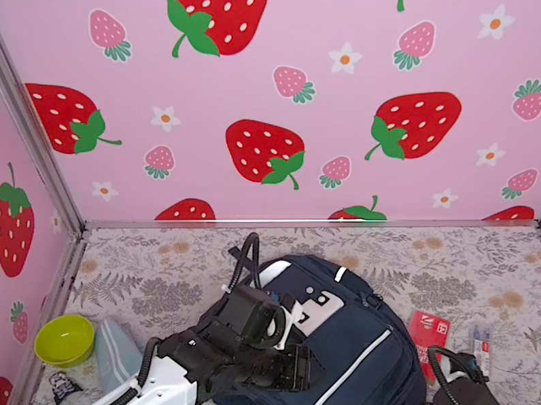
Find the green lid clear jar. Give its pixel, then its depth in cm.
(77, 338), 99.5 cm
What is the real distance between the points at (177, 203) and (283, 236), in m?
0.28
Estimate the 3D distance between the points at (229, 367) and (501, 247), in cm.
86.2
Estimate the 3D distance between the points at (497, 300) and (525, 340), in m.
0.11
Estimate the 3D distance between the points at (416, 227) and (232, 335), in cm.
76.8
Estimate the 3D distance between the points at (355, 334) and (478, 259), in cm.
42.6
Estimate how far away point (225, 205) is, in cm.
124.8
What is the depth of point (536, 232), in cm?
124.4
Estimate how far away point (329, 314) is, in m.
0.98
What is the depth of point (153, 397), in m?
0.52
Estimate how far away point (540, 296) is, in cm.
110.9
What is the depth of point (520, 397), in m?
0.95
